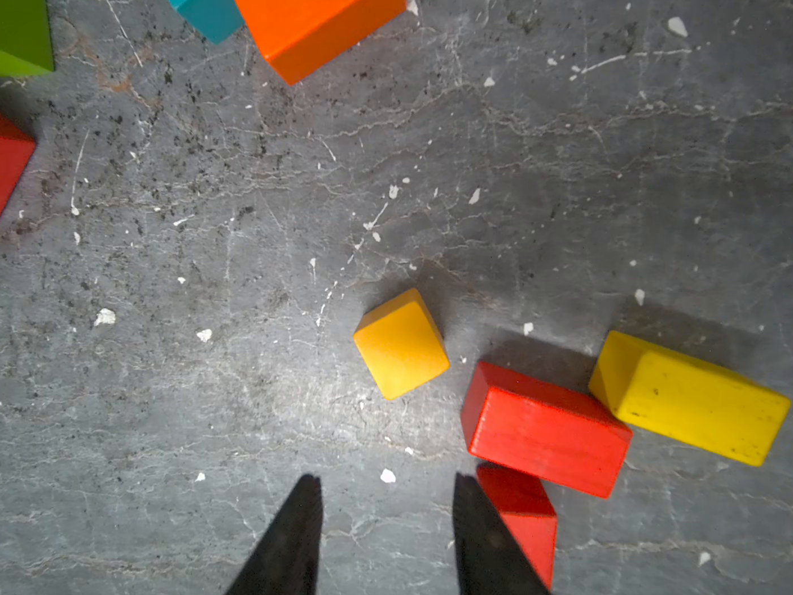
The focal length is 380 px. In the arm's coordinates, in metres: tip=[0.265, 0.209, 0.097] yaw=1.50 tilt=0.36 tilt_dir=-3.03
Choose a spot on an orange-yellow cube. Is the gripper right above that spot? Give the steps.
Orange-yellow cube: at (398, 339)
Spot straight below the gripper: (408, 394)
Gap right in the picture ≈ -0.004 m
Gap up in the picture ≈ 0.022 m
Picture right, in the arm's axes = (cos(yaw), sin(yaw)) = (cos(1.50), sin(1.50)) = (0.071, 0.997)
Picture up, in the arm's axes = (-sin(yaw), cos(yaw)) = (-0.997, 0.071)
Move = gap right × picture right + gap up × picture up = -0.004 × (0.071, 0.997) + 0.022 × (-0.997, 0.071) = (-0.022, -0.002) m
Target = tip + move = (0.265, 0.209) + (-0.022, -0.002) = (0.243, 0.207) m
Distance to move = √((-0.022)² + (-0.002)²) = 0.022 m
Lined up (within 0.02 m)? 0.022 ≥ 0.02, so no
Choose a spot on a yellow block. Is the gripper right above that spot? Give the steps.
Yellow block: at (677, 396)
Spot straight below the gripper: (408, 394)
Gap right in the picture ≈ 0.105 m
Gap up in the picture ≈ 0.002 m
Picture right, in the arm's axes = (cos(yaw), sin(yaw)) = (cos(1.50), sin(1.50)) = (0.071, 0.997)
Picture up, in the arm's axes = (-sin(yaw), cos(yaw)) = (-0.997, 0.071)
Move = gap right × picture right + gap up × picture up = 0.105 × (0.071, 0.997) + 0.002 × (-0.997, 0.071) = (0.005, 0.105) m
Target = tip + move = (0.265, 0.209) + (0.005, 0.105) = (0.270, 0.314) m
Distance to move = √(0.005² + 0.105²) = 0.105 m
Lined up (within 0.02 m)? 0.105 ≥ 0.02, so no
